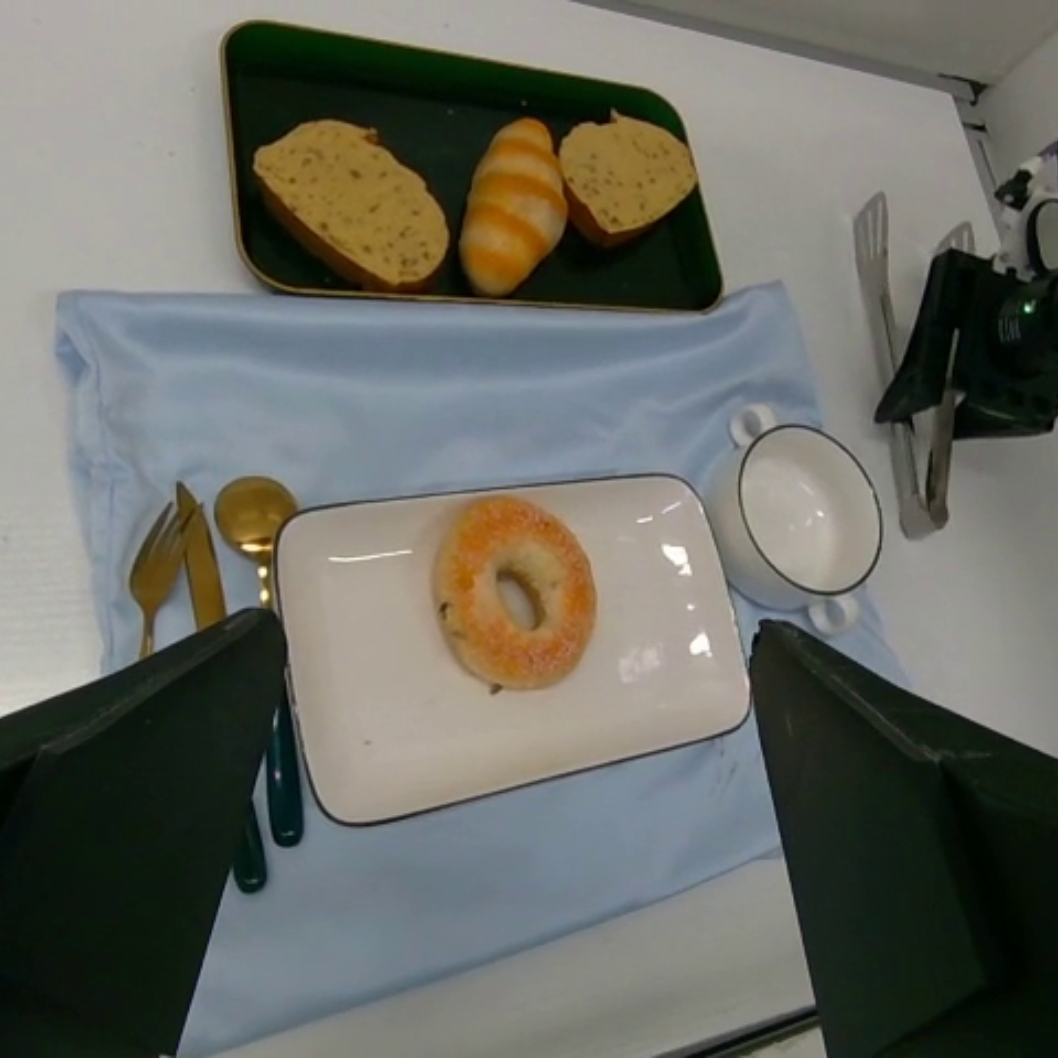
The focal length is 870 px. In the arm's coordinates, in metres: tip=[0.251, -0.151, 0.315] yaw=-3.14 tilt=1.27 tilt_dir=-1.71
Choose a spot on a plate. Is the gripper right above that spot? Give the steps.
Plate: at (406, 737)
Spot straight below the gripper: (280, 771)
Offset right in the picture ≈ 0.059 m
Offset up in the picture ≈ 0.019 m
Picture right, in the arm's axes = (cos(yaw), sin(yaw)) = (cos(-3.14), sin(-3.14)) = (-1.000, -0.002)
Picture up, in the arm's axes = (-sin(yaw), cos(yaw)) = (0.002, -1.000)
Move = offset right × picture right + offset up × picture up = 0.059 × (-1.000, -0.002) + 0.019 × (0.002, -1.000) = (-0.059, -0.019) m
New position = tip + move = (0.251, -0.151) + (-0.059, -0.019) = (0.192, -0.170) m
Length of the move = √((-0.059)² + (-0.019)²) = 0.062 m
Lined up (within 0.02 m)? 0.062 ≥ 0.02, so no
